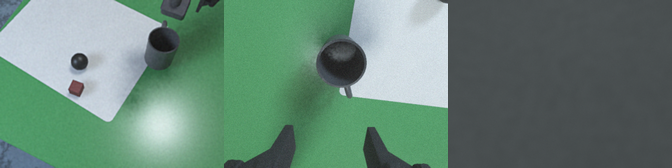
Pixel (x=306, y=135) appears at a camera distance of 32cm.
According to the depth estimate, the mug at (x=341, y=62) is 23cm from the camera.
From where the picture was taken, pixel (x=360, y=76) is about 17cm away.
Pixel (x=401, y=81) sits 25cm from the camera.
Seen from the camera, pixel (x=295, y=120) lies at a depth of 30cm.
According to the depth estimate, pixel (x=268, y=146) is 34cm from the camera.
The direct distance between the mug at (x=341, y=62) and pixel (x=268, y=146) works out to 32cm.
